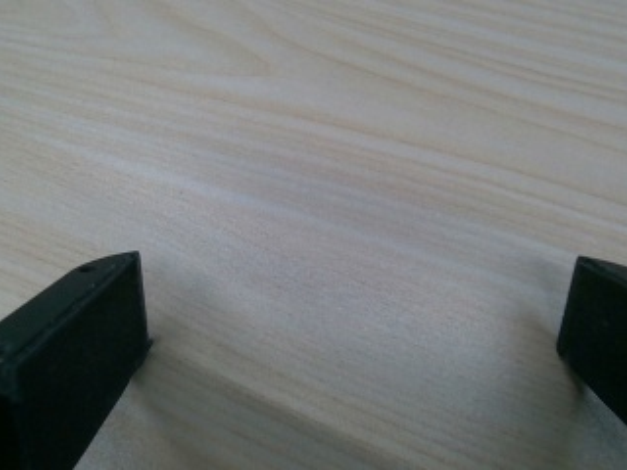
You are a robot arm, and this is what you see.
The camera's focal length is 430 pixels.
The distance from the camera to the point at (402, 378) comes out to 9.8 cm.
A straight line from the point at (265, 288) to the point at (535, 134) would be 9.4 cm long.
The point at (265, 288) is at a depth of 10.7 cm.
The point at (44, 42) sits 14.3 cm from the camera.
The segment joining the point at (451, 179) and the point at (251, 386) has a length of 7.8 cm.
